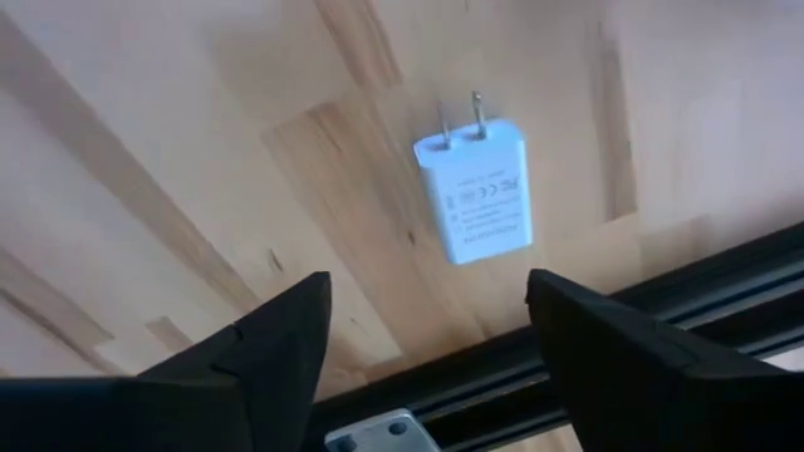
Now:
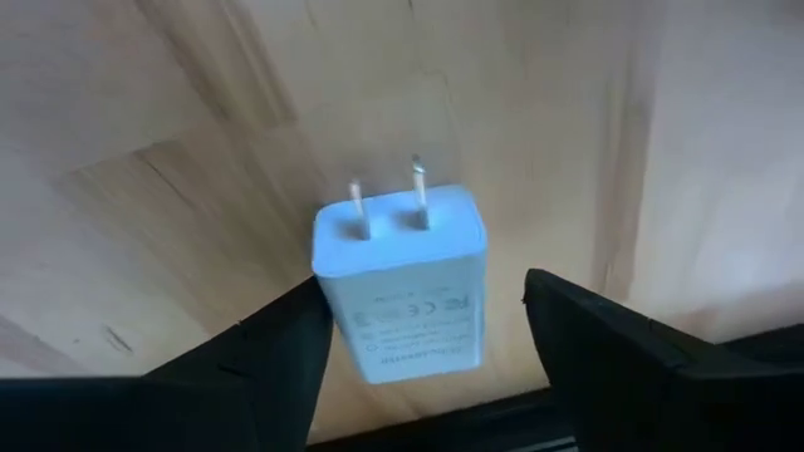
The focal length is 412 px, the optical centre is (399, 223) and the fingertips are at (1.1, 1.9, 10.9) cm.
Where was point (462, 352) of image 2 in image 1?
[517, 229]
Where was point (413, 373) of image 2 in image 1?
[486, 252]
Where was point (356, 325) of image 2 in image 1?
[447, 208]
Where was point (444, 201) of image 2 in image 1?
[495, 124]
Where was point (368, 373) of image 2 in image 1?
[456, 253]
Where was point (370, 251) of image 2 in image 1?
[452, 153]
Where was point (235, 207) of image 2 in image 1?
[364, 148]
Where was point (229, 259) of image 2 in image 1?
[357, 190]
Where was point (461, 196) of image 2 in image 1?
[505, 121]
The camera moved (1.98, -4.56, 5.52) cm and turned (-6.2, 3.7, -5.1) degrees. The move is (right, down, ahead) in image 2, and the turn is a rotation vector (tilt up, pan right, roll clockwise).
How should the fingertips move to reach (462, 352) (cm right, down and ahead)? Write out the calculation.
In image 1: (517, 229)
Lens distortion: small
Without the rotation = (517, 229) rotated by (6.2, -3.7, 5.1) degrees = (490, 194)
Shift in y = 194 − 352 = -158 px
Pixels from centre = 194 − 223 = -29 px
Depth = (focal length × move down − pixels from centre × move ahead) ÷ shift = (412 × (-4.56) − (-29) × 5.52) ÷ (-158) = (-1878.72 − (-160.08)) ÷ (-158) = -1718.64 ÷ (-158) = 10.9 cm
Right of the camera = (x − centre x) × depth ÷ focal length = (462 − 399) × 10.9 ÷ 412 = 1.7 cm
Down from the camera = (y − centre y) × depth ÷ focal length = (352 − 223) × 10.9 ÷ 412 = 3.4 cm
From the fingertips = (right, down, depth) − fingertips = (1.7, 3.4, 10.9) − (1.1, 1.9, 10.9) = (0.6, 1.5, 0.0) cm
Between the fingers? maybe
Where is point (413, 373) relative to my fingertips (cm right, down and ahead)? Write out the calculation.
In image 1: (486, 252)
Lens distortion: small
Without the rotation = (486, 252) rotated by (6.2, -3.7, 5.1) degrees = (457, 214)
Shift in y = 214 − 373 = -159 px
Pixels from centre = 214 − 223 = -9 px
Depth = (focal length × move down − pixels from centre × move ahead) ÷ shift = (412 × (-4.56) − (-9) × 5.52) ÷ (-159) = (-1878.72 − (-49.68)) ÷ (-159) = -1829.04 ÷ (-159) = 11.5 cm
Right of the camera = (x − centre x) × depth ÷ focal length = (413 − 399) × 11.5 ÷ 412 = 0.4 cm
Down from the camera = (y − centre y) × depth ÷ focal length = (373 − 223) × 11.5 ÷ 412 = 4.2 cm
From the fingertips = (right, down, depth) − fingertips = (0.4, 4.2, 11.5) − (1.1, 1.9, 10.9) = (-0.7, 2.3, 0.6) cm
Between the fingers? no
